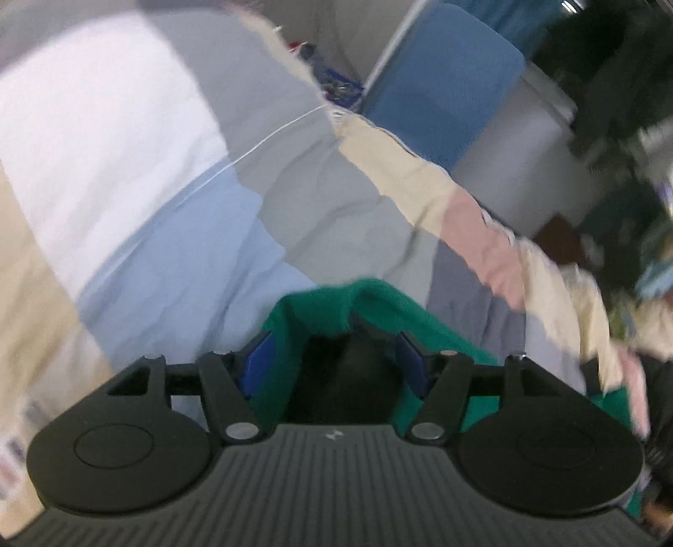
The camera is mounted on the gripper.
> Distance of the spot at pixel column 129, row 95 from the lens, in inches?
7.2
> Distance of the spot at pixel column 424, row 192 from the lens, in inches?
17.8
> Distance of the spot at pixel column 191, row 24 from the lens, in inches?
9.1
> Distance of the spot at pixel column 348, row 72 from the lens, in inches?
37.8
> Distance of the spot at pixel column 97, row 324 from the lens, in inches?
6.5
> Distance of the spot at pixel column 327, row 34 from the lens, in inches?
34.5
